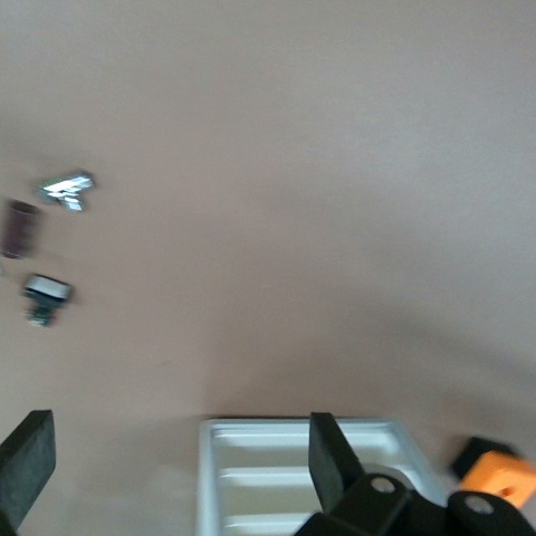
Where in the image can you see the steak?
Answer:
I can't tell, because I don't see any steak.
Exercise: find the lateral displacement from the fingertips to the dark brown block located at (18,228). Answer in a sentence.
Answer:
The sideways correction needed to align the end effector with the dark brown block located at (18,228) is 20.6 centimeters to the left.
